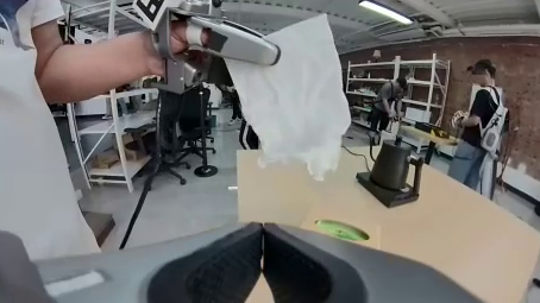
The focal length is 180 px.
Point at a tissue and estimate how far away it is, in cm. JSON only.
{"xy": [294, 102], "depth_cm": 20.5}
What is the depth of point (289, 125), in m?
0.21
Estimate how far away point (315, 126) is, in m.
0.20
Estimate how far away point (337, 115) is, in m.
0.19
